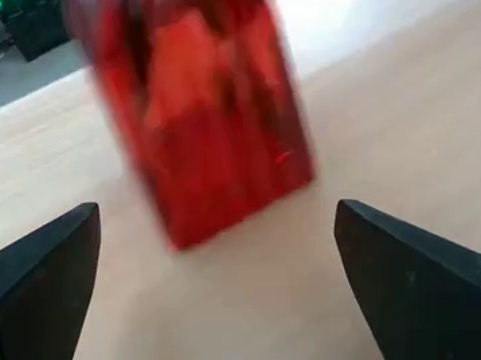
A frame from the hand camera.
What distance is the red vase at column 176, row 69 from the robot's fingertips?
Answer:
3.9cm
